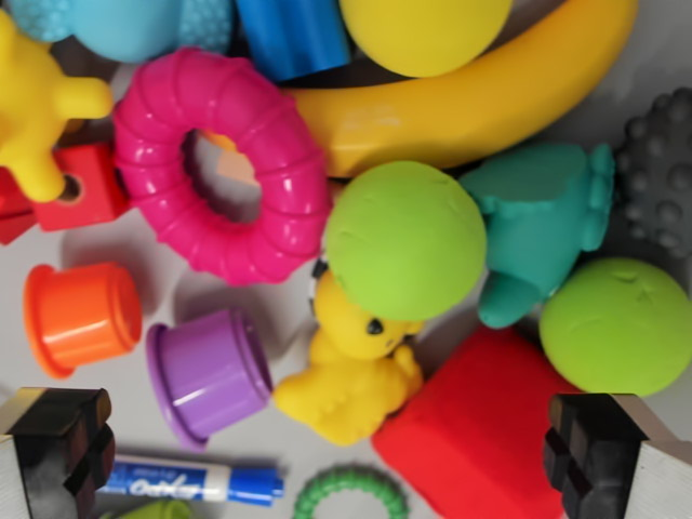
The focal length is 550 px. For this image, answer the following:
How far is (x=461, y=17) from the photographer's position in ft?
0.606

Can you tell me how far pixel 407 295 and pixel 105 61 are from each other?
0.538ft

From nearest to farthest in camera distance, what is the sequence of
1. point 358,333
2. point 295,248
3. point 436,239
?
1. point 436,239
2. point 295,248
3. point 358,333

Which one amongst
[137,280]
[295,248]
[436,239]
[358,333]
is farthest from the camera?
[137,280]

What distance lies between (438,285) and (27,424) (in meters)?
0.127

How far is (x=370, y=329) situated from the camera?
23.0cm

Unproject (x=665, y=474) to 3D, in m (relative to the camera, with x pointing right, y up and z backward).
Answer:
(0.049, -0.033, -0.086)

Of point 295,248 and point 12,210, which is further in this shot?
point 12,210

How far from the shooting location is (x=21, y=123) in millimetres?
188

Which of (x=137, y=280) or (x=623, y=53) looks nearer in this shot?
(x=623, y=53)

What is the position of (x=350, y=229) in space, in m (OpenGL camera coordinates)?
(-0.001, 0.011, -0.189)

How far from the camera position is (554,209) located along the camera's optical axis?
19.9 cm

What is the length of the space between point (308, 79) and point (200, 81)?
0.061m

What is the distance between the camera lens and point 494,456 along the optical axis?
228mm

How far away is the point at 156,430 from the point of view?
28.8 centimetres

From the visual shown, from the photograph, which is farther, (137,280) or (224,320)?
(137,280)

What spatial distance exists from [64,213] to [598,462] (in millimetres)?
210

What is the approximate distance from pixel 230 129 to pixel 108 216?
71 millimetres

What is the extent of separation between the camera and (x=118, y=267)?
24.3 centimetres

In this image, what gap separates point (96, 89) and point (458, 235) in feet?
0.461

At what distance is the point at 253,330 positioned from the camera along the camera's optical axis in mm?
265

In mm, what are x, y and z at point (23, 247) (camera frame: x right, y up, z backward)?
(-155, 6, -258)

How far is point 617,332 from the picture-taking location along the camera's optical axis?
21.7cm
